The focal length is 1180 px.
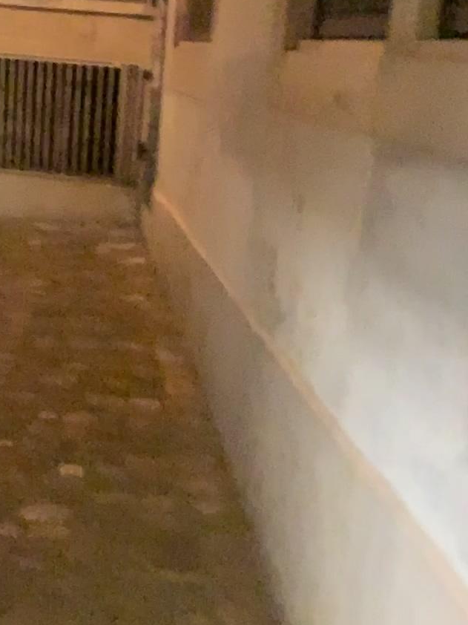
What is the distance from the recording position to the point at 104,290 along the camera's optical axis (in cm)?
449

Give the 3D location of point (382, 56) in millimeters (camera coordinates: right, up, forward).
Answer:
(234, 405, 1894)

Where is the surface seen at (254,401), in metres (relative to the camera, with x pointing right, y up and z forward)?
(0.05, -0.20, 2.70)

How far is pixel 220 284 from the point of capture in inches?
129

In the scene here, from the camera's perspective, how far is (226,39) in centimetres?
333

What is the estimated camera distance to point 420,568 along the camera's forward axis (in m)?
1.57

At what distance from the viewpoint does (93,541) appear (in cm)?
257

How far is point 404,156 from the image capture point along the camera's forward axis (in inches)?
69.5

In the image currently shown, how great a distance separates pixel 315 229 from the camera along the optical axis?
7.55 feet

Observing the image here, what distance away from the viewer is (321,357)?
7.19ft

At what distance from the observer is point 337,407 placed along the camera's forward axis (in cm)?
206
